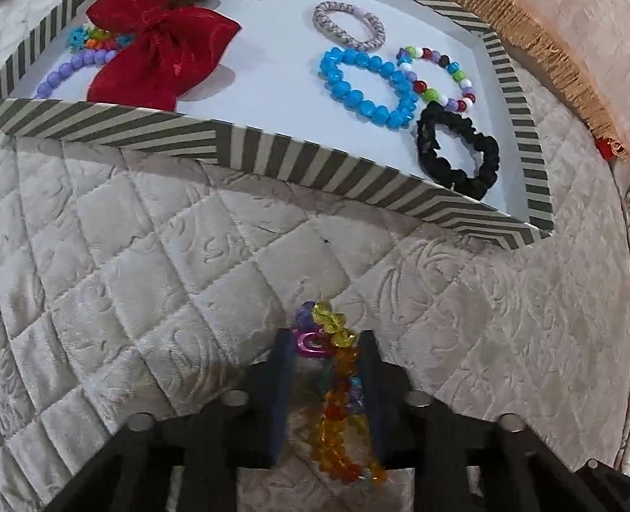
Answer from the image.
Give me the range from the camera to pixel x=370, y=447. 119 millimeters.
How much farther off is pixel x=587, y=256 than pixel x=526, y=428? 155 millimeters.
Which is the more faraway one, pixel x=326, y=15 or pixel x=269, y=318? Pixel x=326, y=15.
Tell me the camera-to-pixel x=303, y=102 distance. 159 millimeters.
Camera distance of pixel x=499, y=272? 171 millimeters.
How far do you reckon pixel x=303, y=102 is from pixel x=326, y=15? 87 millimeters.
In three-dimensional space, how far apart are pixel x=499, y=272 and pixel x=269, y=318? 140 millimeters.
